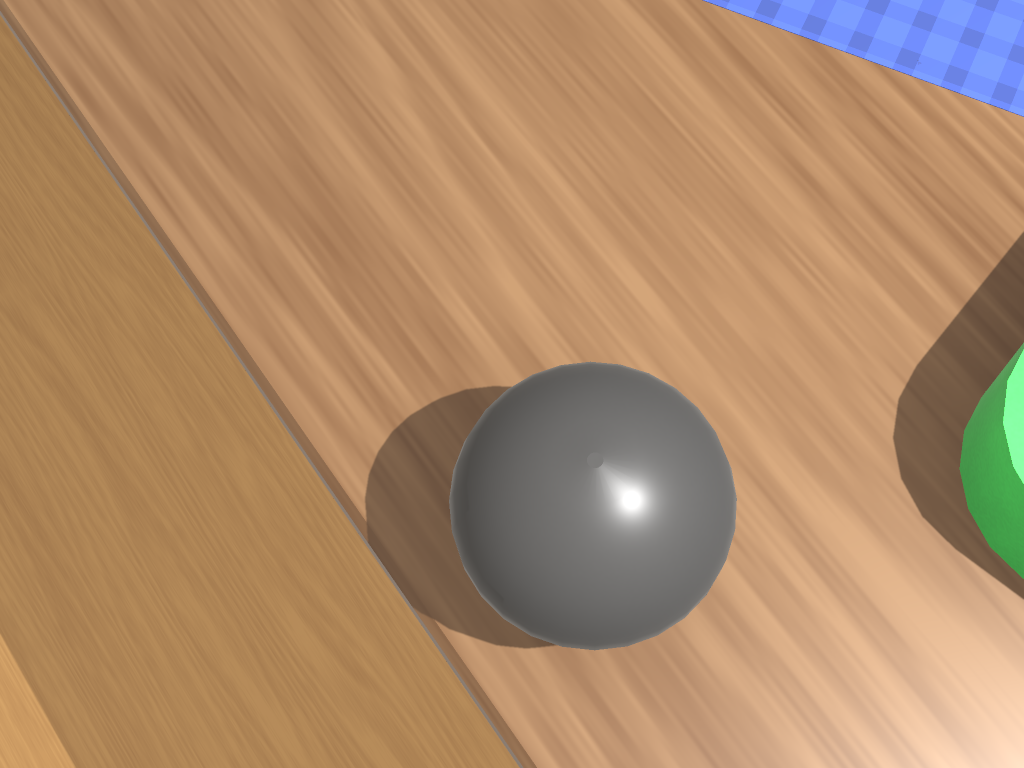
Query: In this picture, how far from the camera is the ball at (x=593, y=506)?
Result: Roughly 7.9 inches.
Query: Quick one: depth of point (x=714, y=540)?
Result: Roughly 8.3 inches.
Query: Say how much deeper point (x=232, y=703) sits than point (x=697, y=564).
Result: Roughly 27.1 inches.
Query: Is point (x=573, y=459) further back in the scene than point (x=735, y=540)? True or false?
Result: False.
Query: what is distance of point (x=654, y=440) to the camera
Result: Roughly 8.1 inches.
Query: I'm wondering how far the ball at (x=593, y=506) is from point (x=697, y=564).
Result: Roughly 0.8 inches.
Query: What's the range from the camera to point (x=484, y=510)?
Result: Roughly 8.2 inches.
